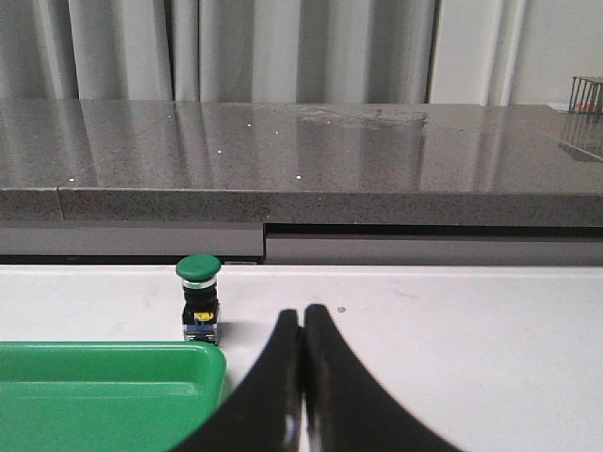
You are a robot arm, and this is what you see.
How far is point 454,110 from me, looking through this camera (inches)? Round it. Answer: Roughly 40 inches.
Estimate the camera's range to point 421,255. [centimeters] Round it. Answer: Maybe 57 centimeters.
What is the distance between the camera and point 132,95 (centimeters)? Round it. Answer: 109 centimeters.
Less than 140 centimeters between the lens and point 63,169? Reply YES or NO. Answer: YES
